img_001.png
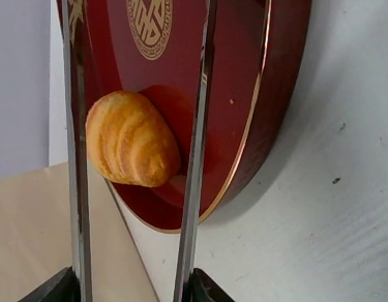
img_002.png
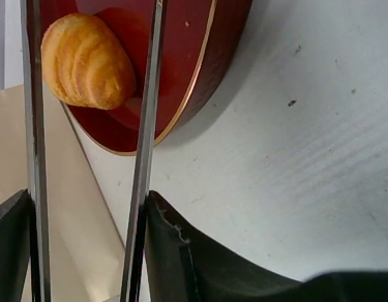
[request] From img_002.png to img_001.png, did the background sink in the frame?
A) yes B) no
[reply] A) yes
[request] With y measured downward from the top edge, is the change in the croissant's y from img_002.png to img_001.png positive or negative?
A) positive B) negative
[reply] A) positive
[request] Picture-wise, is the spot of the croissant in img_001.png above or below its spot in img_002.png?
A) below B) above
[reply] A) below
